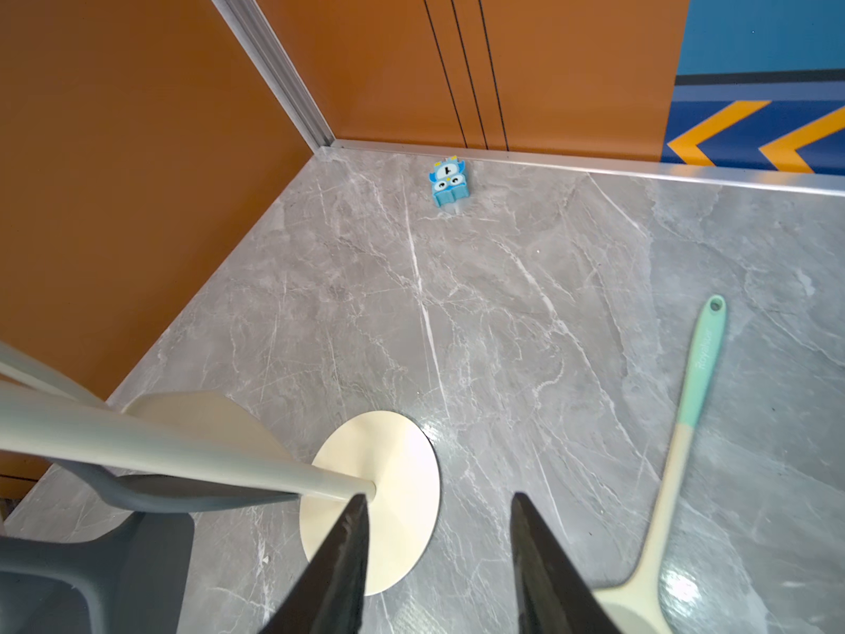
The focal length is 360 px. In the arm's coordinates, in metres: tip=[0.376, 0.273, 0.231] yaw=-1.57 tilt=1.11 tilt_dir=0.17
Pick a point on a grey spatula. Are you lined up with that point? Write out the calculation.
Grey spatula: at (54, 564)
Where the gripper would land, going straight down: (536, 557)
Error right in the image ≈ -0.182 m
Error up in the image ≈ -0.010 m
Image right, in the arm's axes = (cos(yaw), sin(yaw)) = (cos(-1.57), sin(-1.57)) = (0.001, -1.000)
Image up, in the arm's axes = (-sin(yaw), cos(yaw)) = (1.000, 0.001)
Move = error right × image right + error up × image up = -0.182 × (0.001, -1.000) + (-0.010) × (1.000, 0.001) = (-0.010, 0.182) m
Target = tip + move = (0.376, 0.273) + (-0.010, 0.182) = (0.366, 0.455) m
Length of the move = √((-0.010)² + 0.182²) = 0.182 m
Lined up (within 0.02 m)? 0.182 ≥ 0.02, so no
